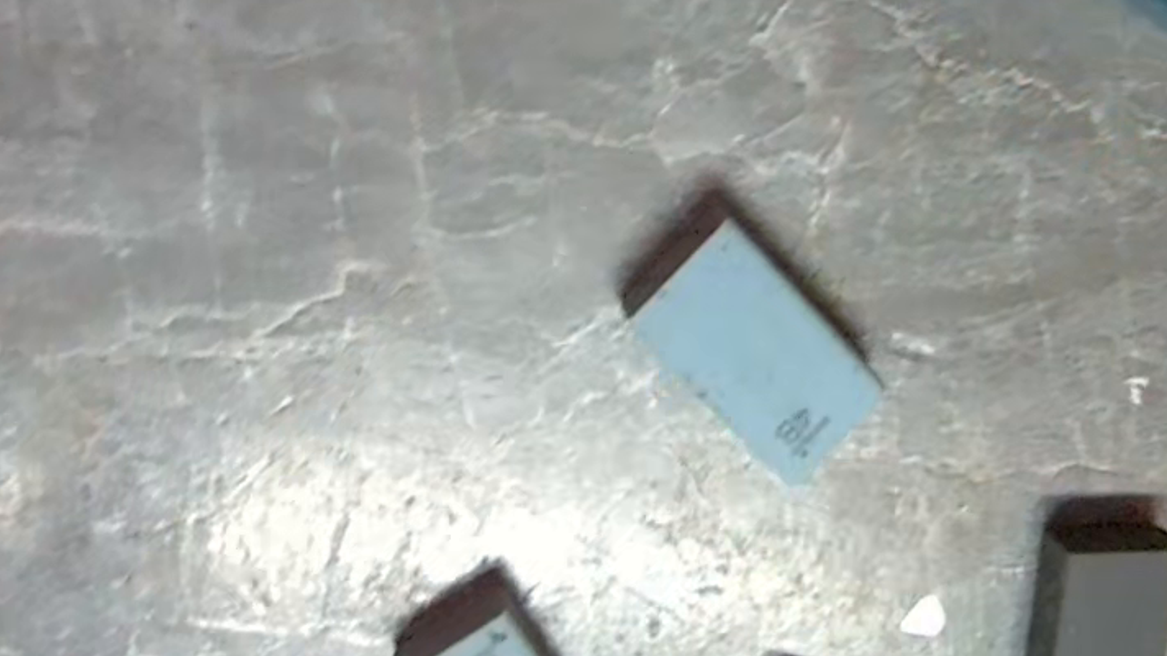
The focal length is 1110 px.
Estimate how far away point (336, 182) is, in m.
0.189
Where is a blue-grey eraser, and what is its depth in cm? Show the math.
Position in the image: (736, 333)
Edges: (675, 268), (843, 437)
Size in pixels = √((843 − 675)² + (437 − 268)²) = 238 px
Real size ≈ 4.4 cm
Distance = focal length × real size ÷ size in pixels = 1110 × 4.4 ÷ 238 = 20.5 cm
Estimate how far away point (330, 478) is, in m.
0.201
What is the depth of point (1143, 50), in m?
0.200
